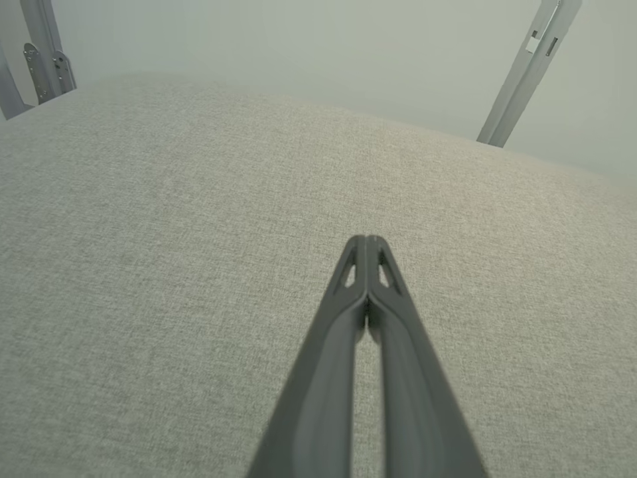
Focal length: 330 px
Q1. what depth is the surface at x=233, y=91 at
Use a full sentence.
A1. Seen from the camera, the surface at x=233, y=91 lies at a depth of 40.8 centimetres.

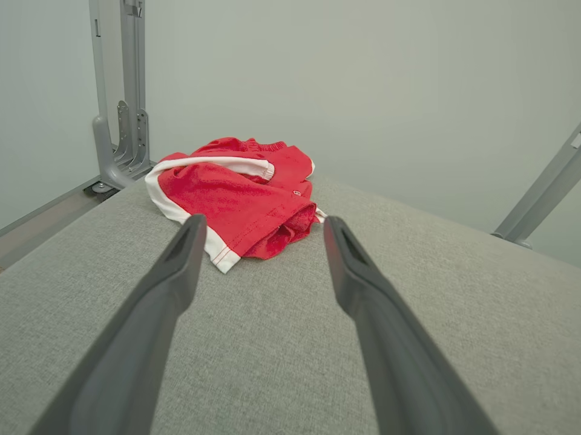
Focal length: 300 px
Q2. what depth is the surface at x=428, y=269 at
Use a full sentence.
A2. Seen from the camera, the surface at x=428, y=269 lies at a depth of 33.1 centimetres.

